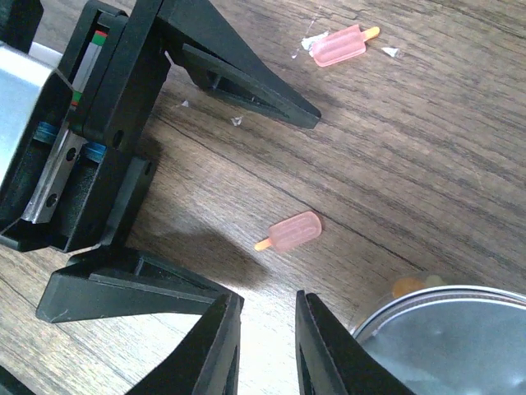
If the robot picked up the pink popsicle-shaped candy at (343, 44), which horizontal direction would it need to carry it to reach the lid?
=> right
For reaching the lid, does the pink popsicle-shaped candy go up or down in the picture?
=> down
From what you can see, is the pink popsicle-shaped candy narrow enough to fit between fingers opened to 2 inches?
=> yes
